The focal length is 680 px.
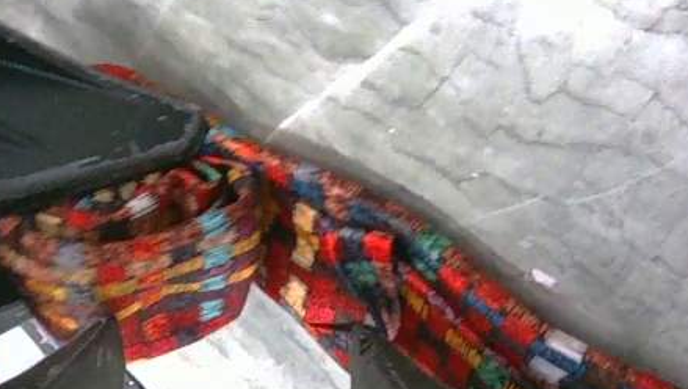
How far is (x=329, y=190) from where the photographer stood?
0.14m

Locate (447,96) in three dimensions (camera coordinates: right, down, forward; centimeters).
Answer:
(1.7, -1.6, 12.0)

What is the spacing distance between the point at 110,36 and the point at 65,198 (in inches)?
2.42

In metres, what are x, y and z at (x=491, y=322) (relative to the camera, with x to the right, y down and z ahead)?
(0.027, 0.024, 0.130)

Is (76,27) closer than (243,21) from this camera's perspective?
No

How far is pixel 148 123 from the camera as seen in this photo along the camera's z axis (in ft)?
0.49

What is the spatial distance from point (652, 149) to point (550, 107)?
0.61 inches

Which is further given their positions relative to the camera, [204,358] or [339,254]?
[204,358]

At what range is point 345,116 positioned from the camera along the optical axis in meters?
0.14

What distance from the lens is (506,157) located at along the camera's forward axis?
0.386 feet

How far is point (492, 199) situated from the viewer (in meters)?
0.12

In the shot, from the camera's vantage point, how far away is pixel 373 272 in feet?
0.47

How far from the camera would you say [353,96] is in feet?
0.44

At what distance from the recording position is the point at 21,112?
14.7 centimetres

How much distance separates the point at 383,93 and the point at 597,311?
2.10 inches

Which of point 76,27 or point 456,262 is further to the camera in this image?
point 76,27

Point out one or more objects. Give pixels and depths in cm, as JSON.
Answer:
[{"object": "strip", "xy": [508, 350], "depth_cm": 13.1}, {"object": "roll", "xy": [132, 256], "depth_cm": 13.5}]

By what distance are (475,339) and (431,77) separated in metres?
0.05
